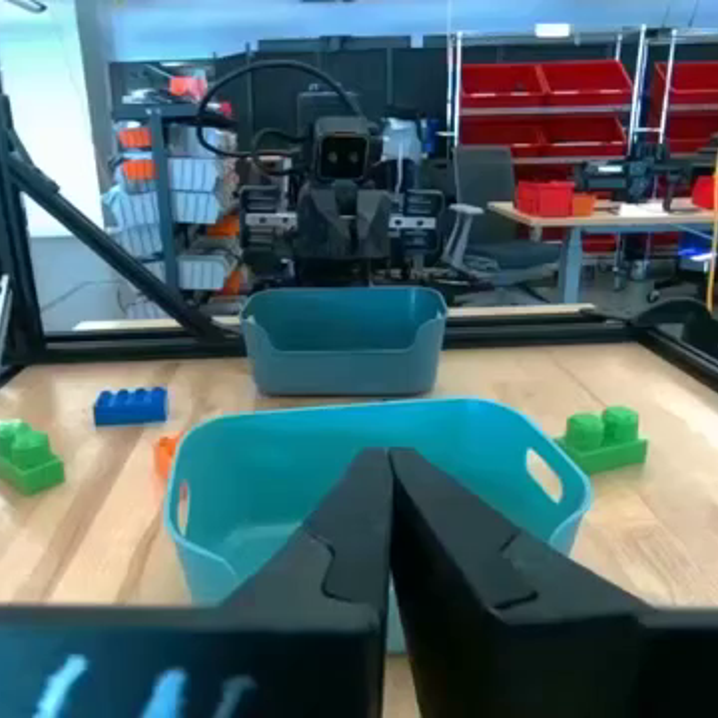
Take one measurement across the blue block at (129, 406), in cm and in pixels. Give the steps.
Actual size ~ 6.5 cm
Opposite edges: (93, 409), (167, 404)
Size in pixels = sqrt((167 - 93)**2 + (409 - 404)**2) = 74 px
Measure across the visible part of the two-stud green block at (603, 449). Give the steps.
Actual size ~ 4.0 cm
Opposite edges: (597, 416), (607, 469)
Size in pixels = sqrt((607 - 597)**2 + (469 - 416)**2) = 54 px
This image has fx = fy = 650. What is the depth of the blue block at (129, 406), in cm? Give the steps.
Distance from the camera = focal length * actual size / size in pixels = 650 * 6.5 / 74 = 57.1 cm
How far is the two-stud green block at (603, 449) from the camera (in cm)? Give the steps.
Distance from the camera = focal length * actual size / size in pixels = 650 * 4.0 / 54 = 48.1 cm
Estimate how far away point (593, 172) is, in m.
2.819
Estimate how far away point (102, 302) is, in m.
3.218
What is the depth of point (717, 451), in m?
0.501
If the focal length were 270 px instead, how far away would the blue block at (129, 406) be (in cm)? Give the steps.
Distance from the camera = focal length * actual size / size in pixels = 270 * 6.5 / 74 = 23.7 cm
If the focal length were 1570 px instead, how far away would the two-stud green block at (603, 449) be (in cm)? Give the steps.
Distance from the camera = focal length * actual size / size in pixels = 1570 * 4.0 / 54 = 116.3 cm
